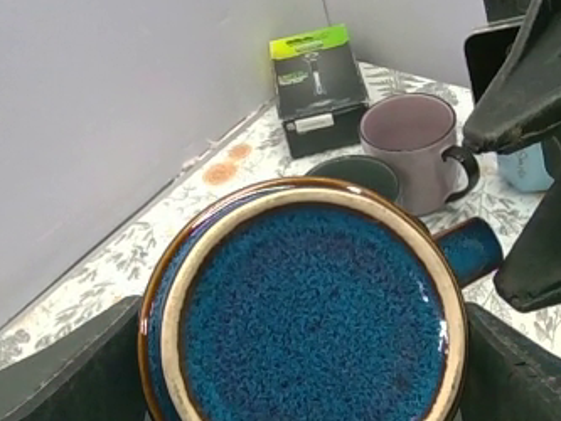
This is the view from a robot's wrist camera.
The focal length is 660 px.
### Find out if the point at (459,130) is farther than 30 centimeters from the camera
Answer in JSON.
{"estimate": true}

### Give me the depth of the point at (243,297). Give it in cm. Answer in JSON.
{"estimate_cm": 11.0}

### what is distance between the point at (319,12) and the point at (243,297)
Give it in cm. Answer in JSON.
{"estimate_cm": 83.6}

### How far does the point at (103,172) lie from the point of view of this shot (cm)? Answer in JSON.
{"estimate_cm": 72.1}

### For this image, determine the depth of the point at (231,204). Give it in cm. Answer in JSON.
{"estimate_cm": 11.4}

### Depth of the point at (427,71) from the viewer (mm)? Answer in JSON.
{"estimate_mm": 841}

